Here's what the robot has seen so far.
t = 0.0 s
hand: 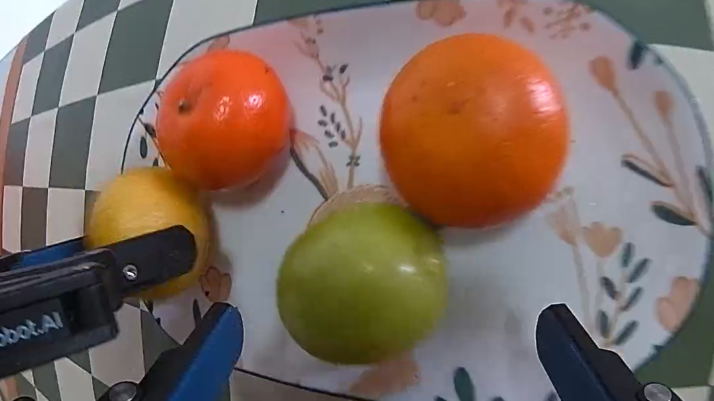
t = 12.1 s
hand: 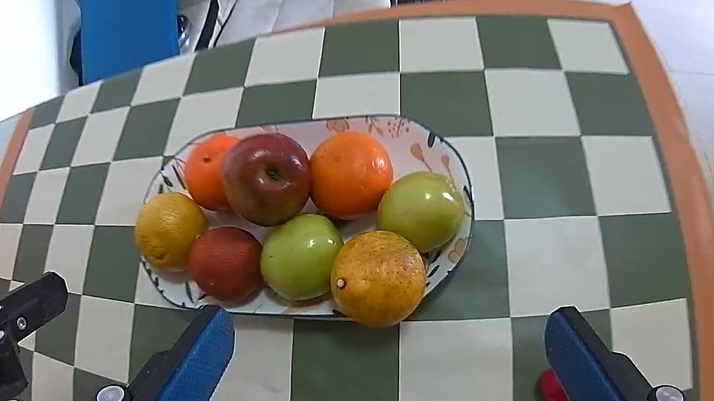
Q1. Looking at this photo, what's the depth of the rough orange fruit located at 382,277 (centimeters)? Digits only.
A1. 22.0

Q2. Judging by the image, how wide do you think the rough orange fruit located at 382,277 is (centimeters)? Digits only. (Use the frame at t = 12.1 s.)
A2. 5.5

